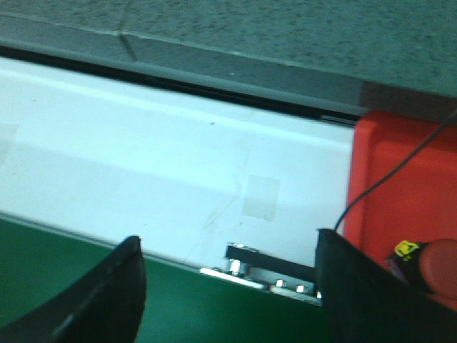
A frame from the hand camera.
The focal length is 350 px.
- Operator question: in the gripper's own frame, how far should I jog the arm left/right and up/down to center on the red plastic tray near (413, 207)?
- right by 0.16 m / down by 0.07 m
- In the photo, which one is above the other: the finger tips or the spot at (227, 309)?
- the finger tips
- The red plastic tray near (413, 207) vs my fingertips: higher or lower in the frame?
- higher
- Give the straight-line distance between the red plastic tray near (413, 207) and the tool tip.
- 0.25 m
